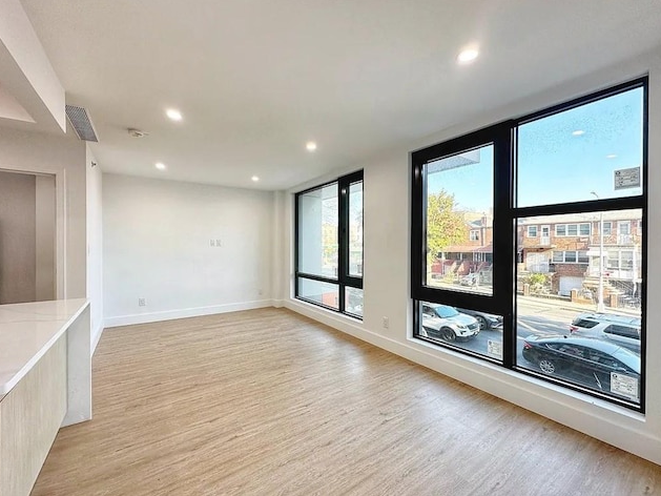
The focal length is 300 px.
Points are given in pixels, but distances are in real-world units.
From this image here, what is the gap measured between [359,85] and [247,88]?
85 centimetres

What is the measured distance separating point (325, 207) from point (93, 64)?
387 cm

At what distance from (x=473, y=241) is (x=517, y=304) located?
0.72 meters

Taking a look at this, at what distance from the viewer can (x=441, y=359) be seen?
3222 millimetres

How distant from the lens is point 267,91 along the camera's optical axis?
2313 millimetres

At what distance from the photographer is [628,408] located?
6.81 ft

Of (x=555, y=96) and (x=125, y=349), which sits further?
(x=125, y=349)

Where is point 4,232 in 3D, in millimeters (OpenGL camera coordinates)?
(-4481, 210, -4090)

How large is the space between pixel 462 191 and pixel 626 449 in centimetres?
234

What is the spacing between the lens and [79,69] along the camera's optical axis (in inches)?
79.3

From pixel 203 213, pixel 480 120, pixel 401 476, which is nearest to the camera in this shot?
pixel 401 476

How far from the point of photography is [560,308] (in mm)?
2459

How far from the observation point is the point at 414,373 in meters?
3.22

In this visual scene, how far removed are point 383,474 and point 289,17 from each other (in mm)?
2627

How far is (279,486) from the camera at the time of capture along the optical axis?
1704 mm

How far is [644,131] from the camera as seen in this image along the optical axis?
2013mm

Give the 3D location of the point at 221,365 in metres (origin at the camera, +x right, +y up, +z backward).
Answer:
(-1.25, -1.33, -3.40)

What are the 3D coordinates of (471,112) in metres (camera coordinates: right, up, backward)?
(1.28, 1.23, -2.72)

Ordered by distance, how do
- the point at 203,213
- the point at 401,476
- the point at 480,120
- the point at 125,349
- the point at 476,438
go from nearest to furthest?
the point at 401,476
the point at 476,438
the point at 480,120
the point at 125,349
the point at 203,213

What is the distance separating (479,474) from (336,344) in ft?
8.16

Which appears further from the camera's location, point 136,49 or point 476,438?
point 476,438

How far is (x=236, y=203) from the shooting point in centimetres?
611
